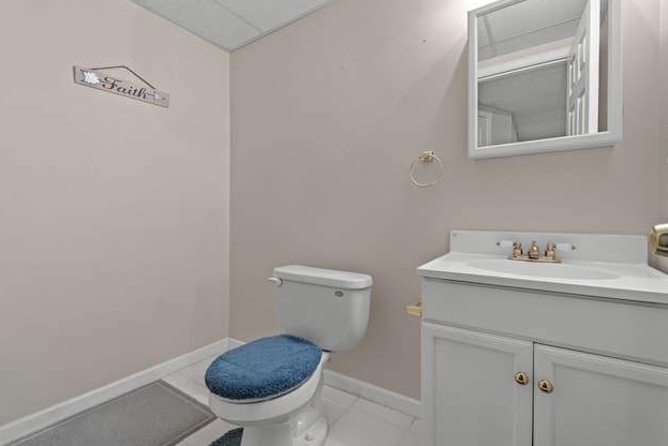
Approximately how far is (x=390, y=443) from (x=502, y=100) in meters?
1.57

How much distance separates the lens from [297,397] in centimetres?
110

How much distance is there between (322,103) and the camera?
1.78m

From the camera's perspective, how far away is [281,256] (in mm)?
1970

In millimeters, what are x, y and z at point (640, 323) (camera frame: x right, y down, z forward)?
(734, 240, 731)

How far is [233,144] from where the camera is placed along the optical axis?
7.32 ft

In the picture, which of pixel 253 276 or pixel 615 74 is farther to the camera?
pixel 253 276

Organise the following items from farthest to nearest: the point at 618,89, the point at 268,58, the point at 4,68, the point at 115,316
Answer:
the point at 268,58, the point at 115,316, the point at 4,68, the point at 618,89

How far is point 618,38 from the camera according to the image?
1.04 meters

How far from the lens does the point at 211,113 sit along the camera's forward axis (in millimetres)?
2144

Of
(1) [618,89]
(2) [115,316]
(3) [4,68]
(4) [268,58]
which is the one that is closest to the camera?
(1) [618,89]

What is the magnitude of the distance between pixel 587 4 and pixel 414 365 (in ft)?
5.37

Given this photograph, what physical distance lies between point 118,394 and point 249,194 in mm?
1373

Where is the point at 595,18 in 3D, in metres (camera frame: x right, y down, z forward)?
(0.94, -0.73, 1.09)

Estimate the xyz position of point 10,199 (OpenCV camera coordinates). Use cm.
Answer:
(-144, -10, 134)

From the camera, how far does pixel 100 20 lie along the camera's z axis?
1590 mm

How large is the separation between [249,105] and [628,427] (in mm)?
2322

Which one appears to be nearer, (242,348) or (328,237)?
(242,348)

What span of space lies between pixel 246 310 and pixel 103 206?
1.09 meters

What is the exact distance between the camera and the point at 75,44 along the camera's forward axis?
151cm

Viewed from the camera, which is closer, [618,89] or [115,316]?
[618,89]

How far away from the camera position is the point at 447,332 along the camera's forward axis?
0.97 m

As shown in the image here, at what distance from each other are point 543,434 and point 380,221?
101 cm
